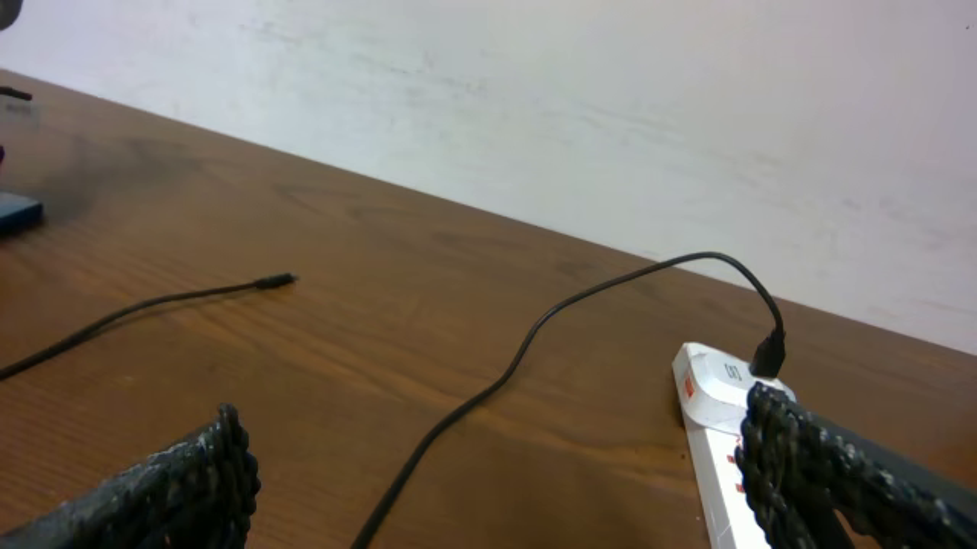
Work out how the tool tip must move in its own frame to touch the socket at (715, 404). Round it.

15 centimeters right, 14 centimeters down, 19 centimeters forward

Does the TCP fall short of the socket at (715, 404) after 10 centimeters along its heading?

Yep

